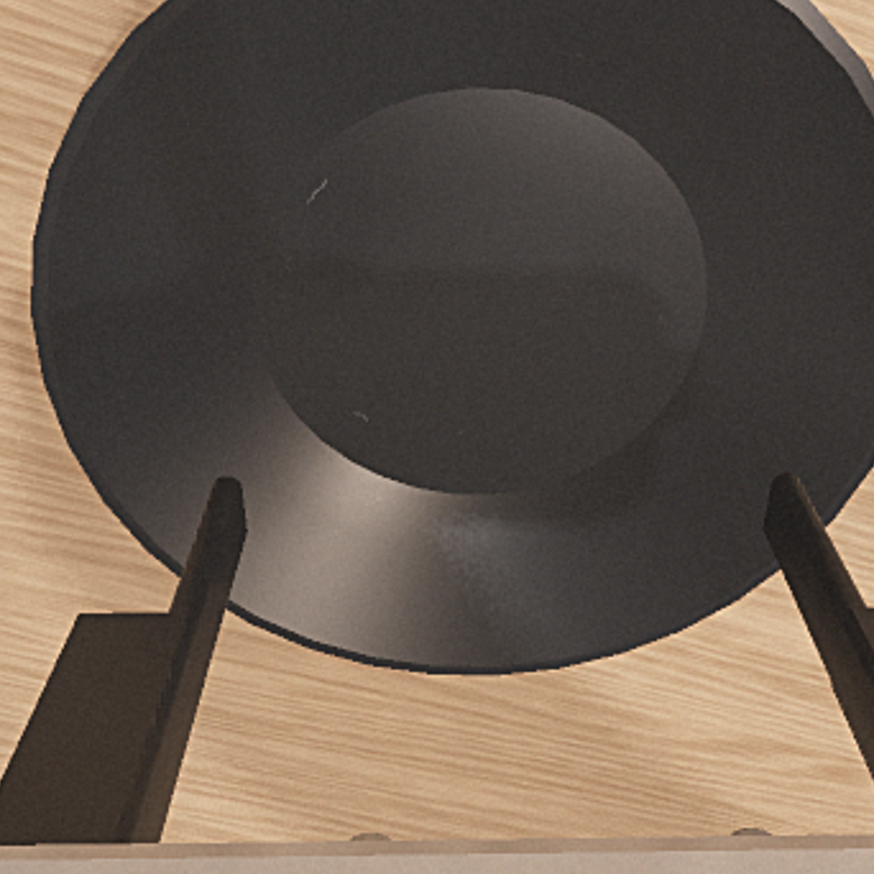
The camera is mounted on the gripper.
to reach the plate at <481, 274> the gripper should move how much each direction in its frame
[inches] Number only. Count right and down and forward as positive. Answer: -0.1, -0.8, +2.0
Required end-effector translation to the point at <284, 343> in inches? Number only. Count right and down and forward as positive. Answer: -1.8, -0.1, +2.0
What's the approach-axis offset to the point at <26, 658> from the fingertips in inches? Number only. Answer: 2.2
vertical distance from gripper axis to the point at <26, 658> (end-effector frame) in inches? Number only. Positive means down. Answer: +3.7
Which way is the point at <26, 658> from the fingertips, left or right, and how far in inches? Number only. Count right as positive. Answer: -4.8
